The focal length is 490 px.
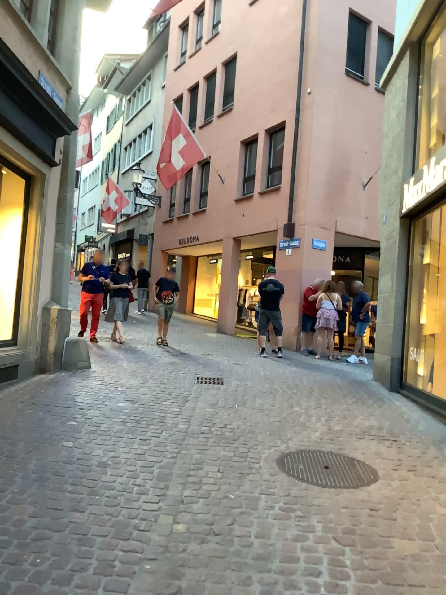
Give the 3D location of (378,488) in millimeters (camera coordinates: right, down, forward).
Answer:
(1028, 1294, 3240)

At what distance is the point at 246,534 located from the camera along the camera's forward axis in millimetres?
2529

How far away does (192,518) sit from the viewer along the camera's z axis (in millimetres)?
2672

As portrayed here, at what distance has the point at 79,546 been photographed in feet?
7.58

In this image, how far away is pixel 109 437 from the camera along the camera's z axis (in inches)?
153

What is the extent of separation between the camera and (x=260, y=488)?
123 inches

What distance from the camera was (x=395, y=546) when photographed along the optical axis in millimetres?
2484

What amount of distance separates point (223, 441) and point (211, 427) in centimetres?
38

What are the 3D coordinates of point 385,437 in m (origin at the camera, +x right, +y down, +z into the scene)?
(1.45, 1.30, 4.38)

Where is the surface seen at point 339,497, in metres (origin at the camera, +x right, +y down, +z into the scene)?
(0.73, 1.28, 3.06)

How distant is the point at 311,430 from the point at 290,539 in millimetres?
2026

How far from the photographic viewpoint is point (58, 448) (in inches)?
138

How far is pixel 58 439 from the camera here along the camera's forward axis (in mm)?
3693

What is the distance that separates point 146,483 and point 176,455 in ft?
1.80

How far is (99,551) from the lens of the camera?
7.53 feet
